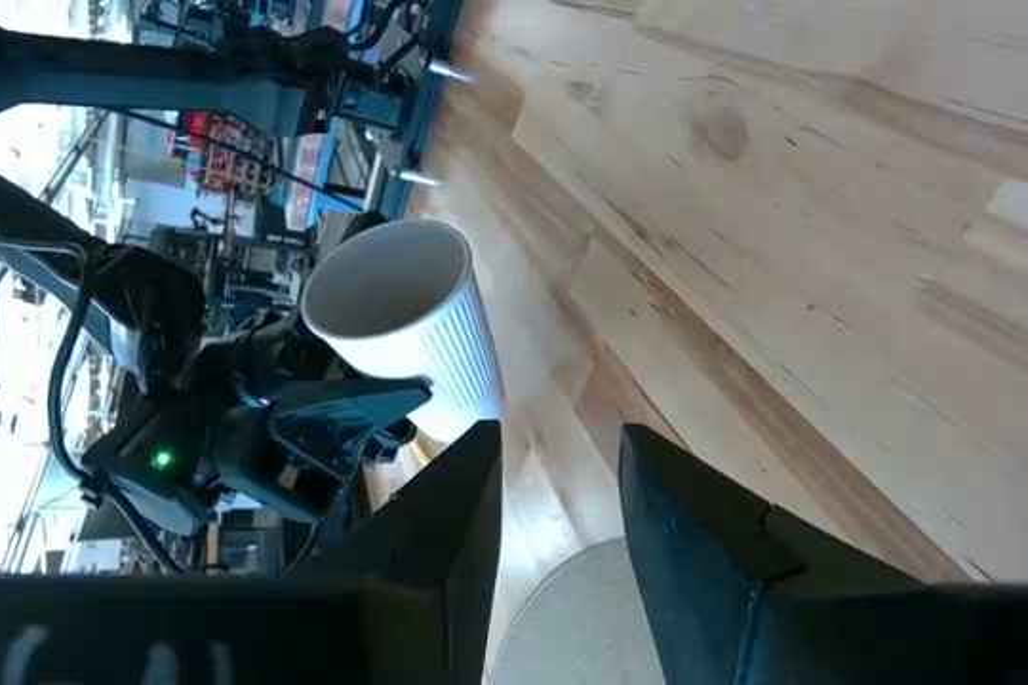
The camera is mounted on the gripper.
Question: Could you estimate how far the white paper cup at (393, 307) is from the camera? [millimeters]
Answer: 329 millimeters.

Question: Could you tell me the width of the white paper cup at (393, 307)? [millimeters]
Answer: 69 millimeters.

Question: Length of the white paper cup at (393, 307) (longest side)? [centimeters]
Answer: 11.1 centimeters.

